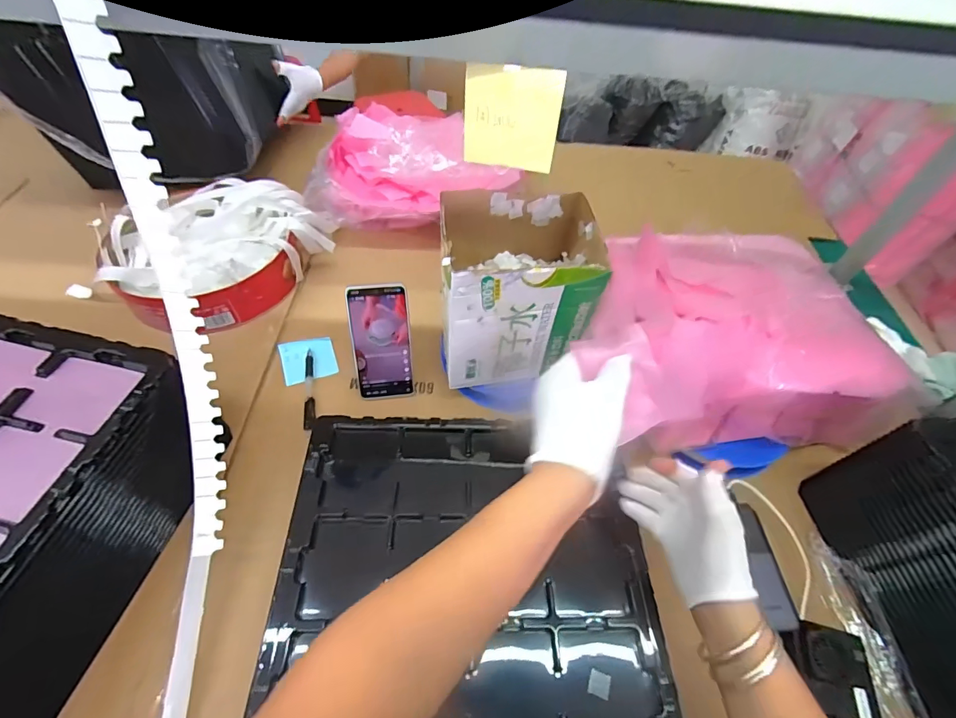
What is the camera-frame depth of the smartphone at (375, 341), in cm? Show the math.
Edge pixels: (375, 285), (387, 397)
Real size parallel to the image plane ≈ 15.4 cm
Size in pixels = sqrt((387 - 375)^2 + (397 - 285)^2) = 113 px
Focal length ≈ 440 px
Distance = focal length * real size / size in pixels = 440 * 15.4 / 113 = 60.0 cm
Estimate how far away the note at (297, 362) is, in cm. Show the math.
Edge pixels: (281, 365), (335, 354)
Real size parallel to the image plane ≈ 8.4 cm
Size in pixels = sqrt((335 - 281)^2 + (365 - 354)^2) = 55 px
Distance = focal length * real size / size in pixels = 440 * 8.4 / 55 = 67.2 cm
